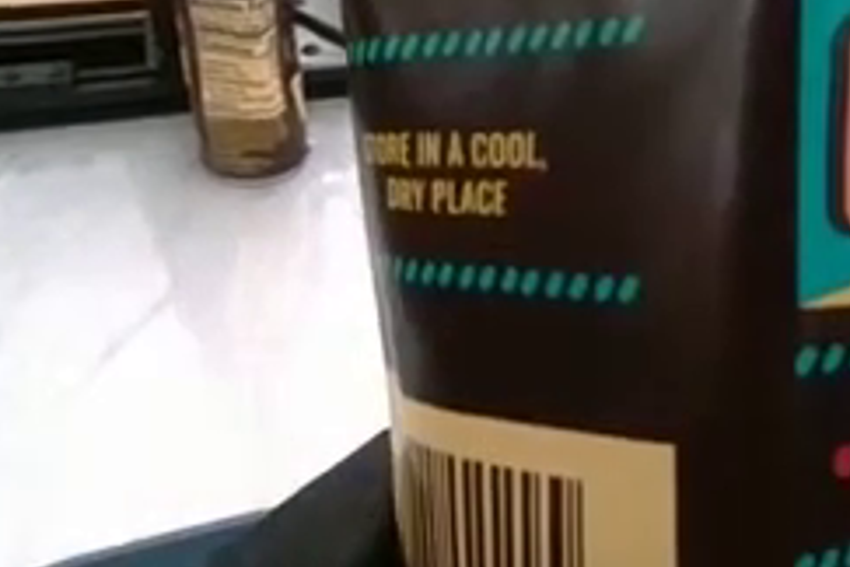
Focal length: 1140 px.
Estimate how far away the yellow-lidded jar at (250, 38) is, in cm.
46.8
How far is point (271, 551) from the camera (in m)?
0.078
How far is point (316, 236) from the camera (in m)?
0.487
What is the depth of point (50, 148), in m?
0.523
